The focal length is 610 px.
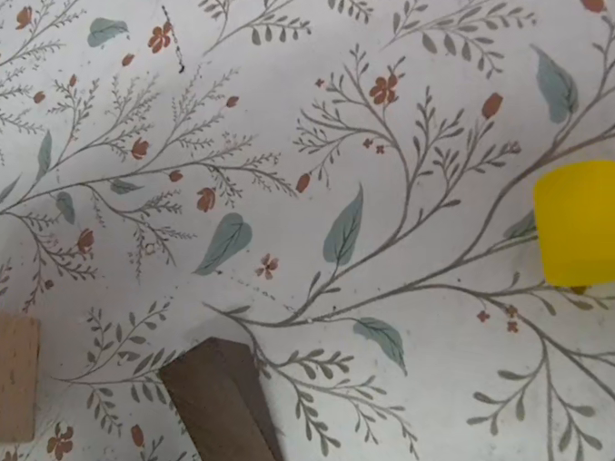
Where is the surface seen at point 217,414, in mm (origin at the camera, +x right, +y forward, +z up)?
(-35, 240, -68)

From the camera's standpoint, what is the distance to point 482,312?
216 millimetres

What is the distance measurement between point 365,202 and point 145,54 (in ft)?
0.537

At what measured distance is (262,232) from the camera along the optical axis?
10.70 inches

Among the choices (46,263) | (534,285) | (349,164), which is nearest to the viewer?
(534,285)

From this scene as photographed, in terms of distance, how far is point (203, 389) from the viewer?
241 mm

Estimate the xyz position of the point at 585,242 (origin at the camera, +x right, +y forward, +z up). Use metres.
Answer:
(0.084, 0.180, -0.004)

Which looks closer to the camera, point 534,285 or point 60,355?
point 534,285

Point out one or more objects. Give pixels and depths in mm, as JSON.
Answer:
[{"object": "tower", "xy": [4, 376], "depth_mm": 300}, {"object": "yellow cylinder", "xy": [586, 226], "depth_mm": 180}]

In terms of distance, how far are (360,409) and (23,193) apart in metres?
0.240

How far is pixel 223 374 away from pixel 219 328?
3.5 centimetres

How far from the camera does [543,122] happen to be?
0.224 meters

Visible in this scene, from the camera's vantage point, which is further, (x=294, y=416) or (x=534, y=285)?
(x=294, y=416)

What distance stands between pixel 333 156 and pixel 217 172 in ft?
0.202

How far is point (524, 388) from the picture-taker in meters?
0.203

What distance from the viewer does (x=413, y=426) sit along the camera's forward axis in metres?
0.218

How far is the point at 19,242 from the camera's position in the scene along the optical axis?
0.350 meters

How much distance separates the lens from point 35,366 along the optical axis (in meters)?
0.316
